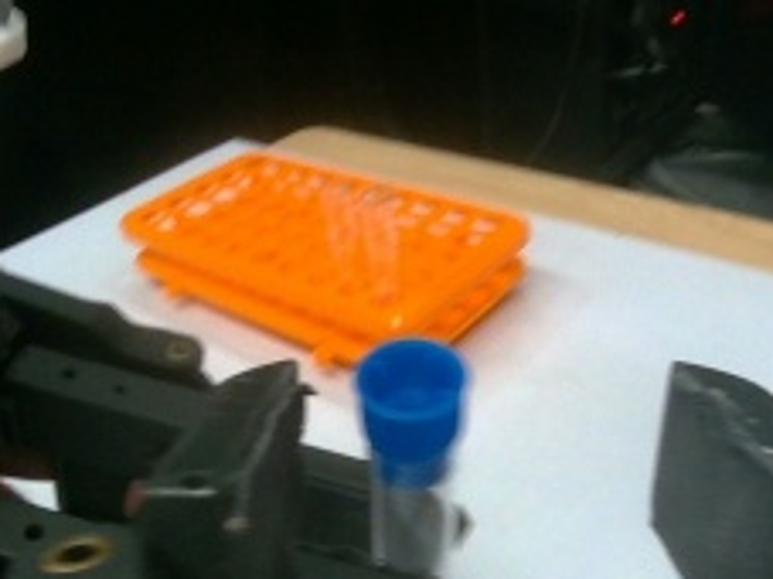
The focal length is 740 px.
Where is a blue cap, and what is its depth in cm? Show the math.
Location: (410, 379)
Edges: (403, 465), (413, 343)
Size in the image = √((413 − 403)² + (465 − 343)²) = 122 px
Physical size ≈ 1.8 cm
Distance = focal length × physical size ÷ size in the image = 740 × 1.8 ÷ 122 = 10.9 cm
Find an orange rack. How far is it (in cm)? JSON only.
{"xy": [355, 260], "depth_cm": 36.3}
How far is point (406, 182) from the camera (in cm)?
63.0
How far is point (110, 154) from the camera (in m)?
1.22
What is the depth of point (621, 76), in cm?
170.7
